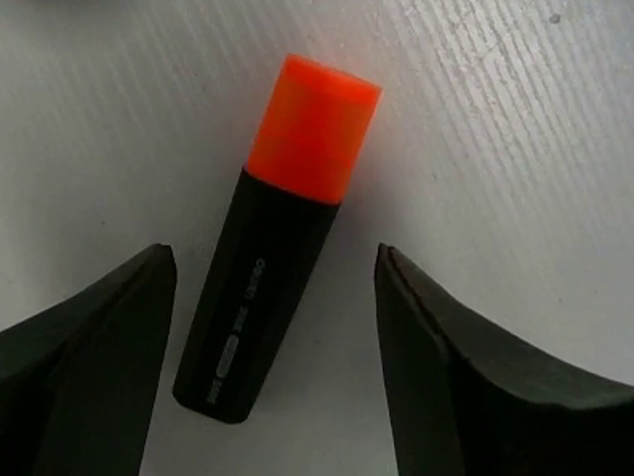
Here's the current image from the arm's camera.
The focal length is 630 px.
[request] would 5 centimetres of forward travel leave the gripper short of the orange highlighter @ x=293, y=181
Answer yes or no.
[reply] No.
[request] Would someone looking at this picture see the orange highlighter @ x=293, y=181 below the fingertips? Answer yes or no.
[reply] No.
